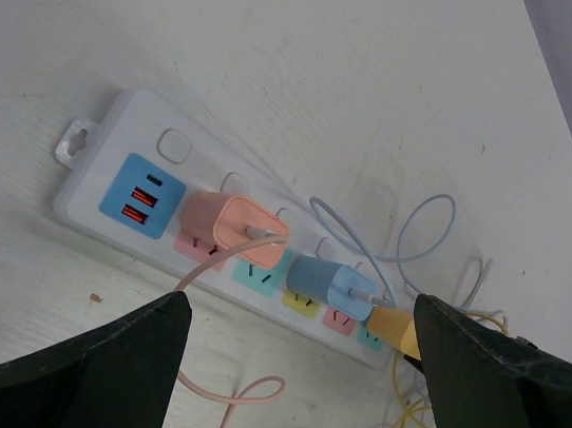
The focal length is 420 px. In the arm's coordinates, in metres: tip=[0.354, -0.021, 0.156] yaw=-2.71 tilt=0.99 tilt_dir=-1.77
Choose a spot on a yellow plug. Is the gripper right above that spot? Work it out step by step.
Yellow plug: at (389, 324)
Spot straight below the gripper: (178, 267)
Gap right in the image ≈ 0.142 m
Gap up in the image ≈ -0.053 m
Image right, in the arm's axes = (cos(yaw), sin(yaw)) = (cos(-2.71), sin(-2.71)) = (-0.908, -0.418)
Image up, in the arm's axes = (-sin(yaw), cos(yaw)) = (0.418, -0.908)
Move = gap right × image right + gap up × image up = 0.142 × (-0.908, -0.418) + (-0.053) × (0.418, -0.908) = (-0.151, -0.011) m
Target = tip + move = (0.354, -0.021) + (-0.151, -0.011) = (0.203, -0.032) m
Length of the move = √((-0.151)² + (-0.011)²) = 0.151 m
Lined up (within 0.02 m)? 0.151 ≥ 0.02, so no
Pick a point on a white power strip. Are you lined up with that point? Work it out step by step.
White power strip: at (144, 134)
Spot straight below the gripper: (178, 267)
Gap right in the image ≈ -0.014 m
Gap up in the image ≈ 0.070 m
Image right, in the arm's axes = (cos(yaw), sin(yaw)) = (cos(-2.71), sin(-2.71)) = (-0.908, -0.418)
Image up, in the arm's axes = (-sin(yaw), cos(yaw)) = (0.418, -0.908)
Move = gap right × image right + gap up × image up = -0.014 × (-0.908, -0.418) + 0.070 × (0.418, -0.908) = (0.042, -0.058) m
Target = tip + move = (0.354, -0.021) + (0.042, -0.058) = (0.396, -0.079) m
Length of the move = √(0.042² + (-0.058)²) = 0.072 m
Lined up (within 0.02 m)? 0.072 ≥ 0.02, so no
